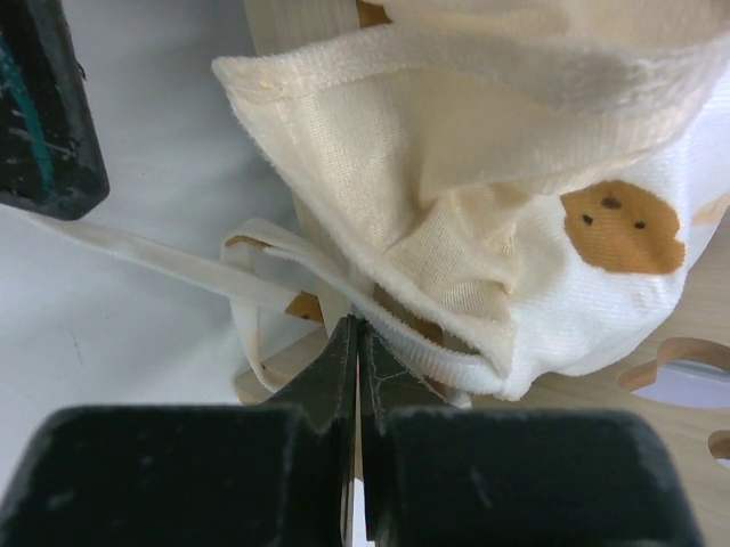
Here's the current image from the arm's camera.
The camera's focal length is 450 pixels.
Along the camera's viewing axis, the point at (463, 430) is 33 mm out.
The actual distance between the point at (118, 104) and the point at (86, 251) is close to 60 mm.
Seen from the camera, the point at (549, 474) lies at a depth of 31 mm.
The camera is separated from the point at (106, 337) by 185 mm.
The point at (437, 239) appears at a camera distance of 112 mm.
